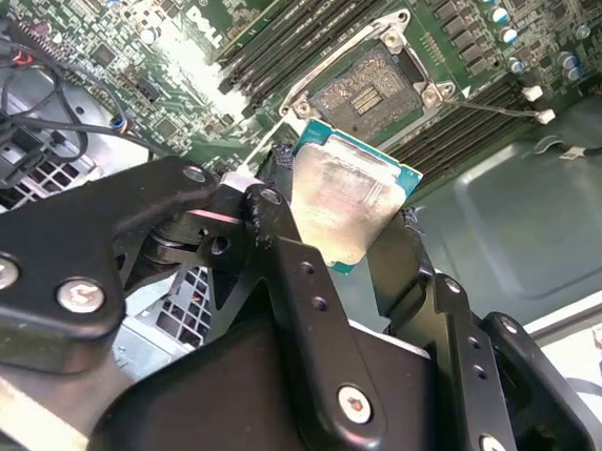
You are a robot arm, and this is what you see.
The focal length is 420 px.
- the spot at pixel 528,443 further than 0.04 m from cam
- Yes
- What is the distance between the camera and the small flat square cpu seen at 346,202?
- About 0.147 m
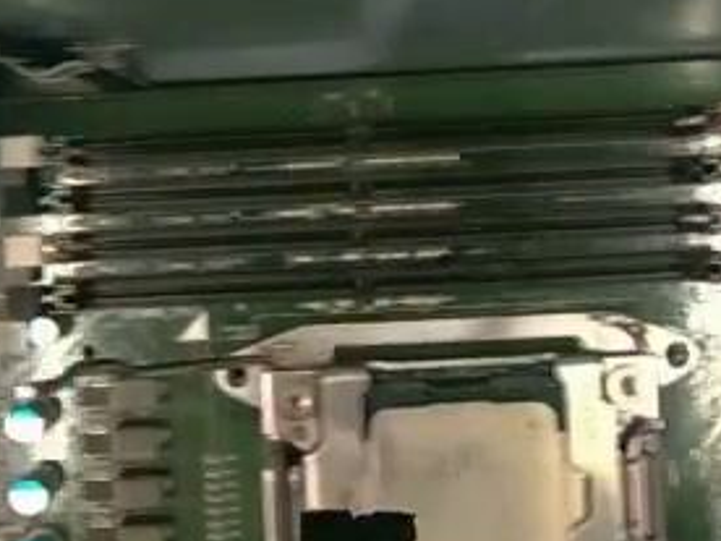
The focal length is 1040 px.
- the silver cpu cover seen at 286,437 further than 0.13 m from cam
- Yes
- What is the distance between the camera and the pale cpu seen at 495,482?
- About 0.222 m
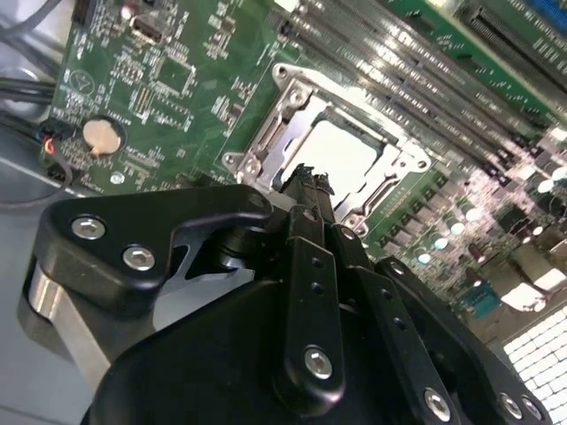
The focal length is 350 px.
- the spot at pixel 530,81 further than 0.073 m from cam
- Yes
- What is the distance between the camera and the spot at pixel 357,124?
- About 0.185 m
